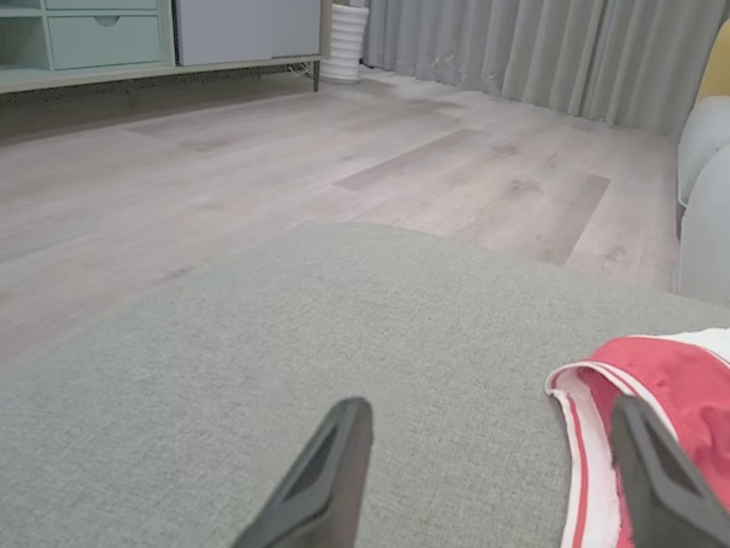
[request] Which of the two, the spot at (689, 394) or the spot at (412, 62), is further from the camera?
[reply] The spot at (412, 62)
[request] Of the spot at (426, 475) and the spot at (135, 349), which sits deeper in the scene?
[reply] The spot at (135, 349)
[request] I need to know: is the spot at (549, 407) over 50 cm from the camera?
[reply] No
